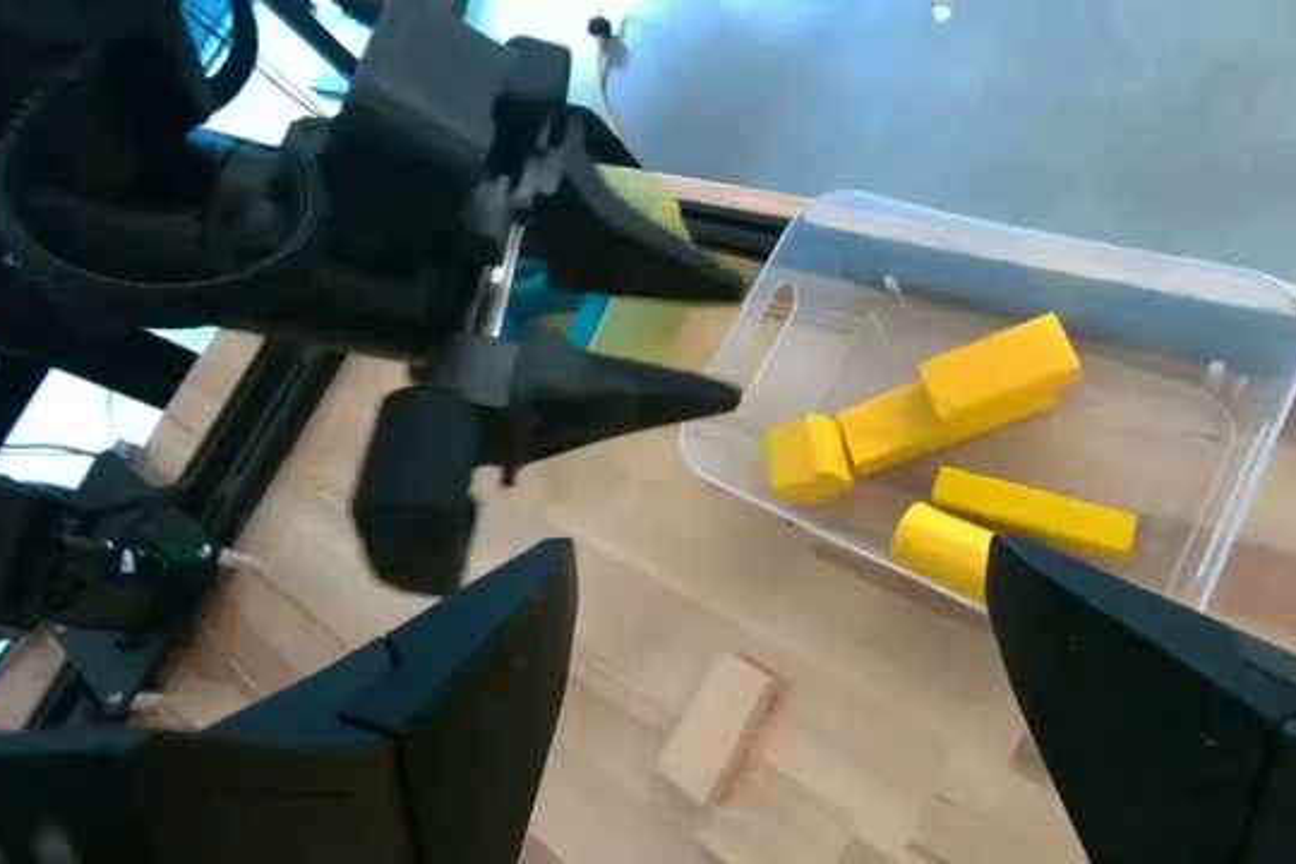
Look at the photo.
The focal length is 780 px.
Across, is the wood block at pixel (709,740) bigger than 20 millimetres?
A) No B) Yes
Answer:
B
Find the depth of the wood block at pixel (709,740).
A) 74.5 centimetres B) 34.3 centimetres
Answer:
B
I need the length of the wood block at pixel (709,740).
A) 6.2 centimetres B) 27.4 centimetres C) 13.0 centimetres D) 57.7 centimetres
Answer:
A
